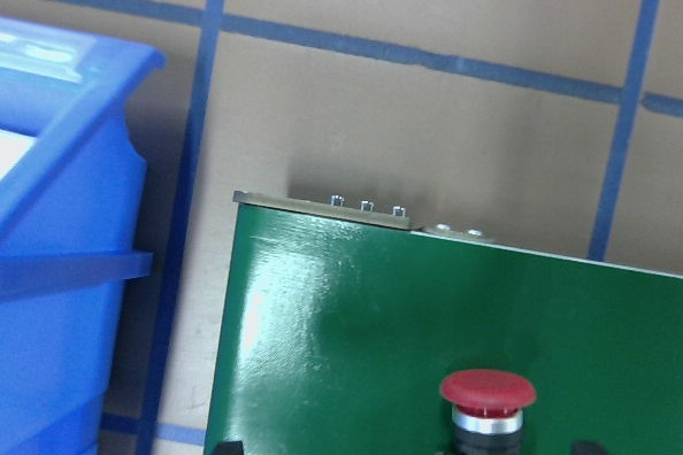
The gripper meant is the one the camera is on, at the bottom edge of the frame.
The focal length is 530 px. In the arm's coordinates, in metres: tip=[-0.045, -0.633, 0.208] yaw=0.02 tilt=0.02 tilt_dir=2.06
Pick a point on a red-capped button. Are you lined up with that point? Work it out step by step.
Red-capped button: pixel (484, 393)
Spot straight below the gripper: (397, 355)
Offset right in the image ≈ 0.041 m
Offset up in the image ≈ -0.015 m
Image right, in the arm's axes = (cos(yaw), sin(yaw)) = (cos(0.02), sin(0.02)) = (1.000, 0.020)
Image up, in the arm's axes = (-sin(yaw), cos(yaw)) = (-0.020, 1.000)
Move = offset right × image right + offset up × image up = 0.041 × (1.000, 0.020) + (-0.015) × (-0.020, 1.000) = (0.041, -0.014) m
New position = tip + move = (-0.045, -0.633) + (0.041, -0.014) = (-0.004, -0.647) m
Distance to move = √(0.041² + (-0.014)²) = 0.043 m
Lined up (within 0.02 m)? 0.043 ≥ 0.02, so no
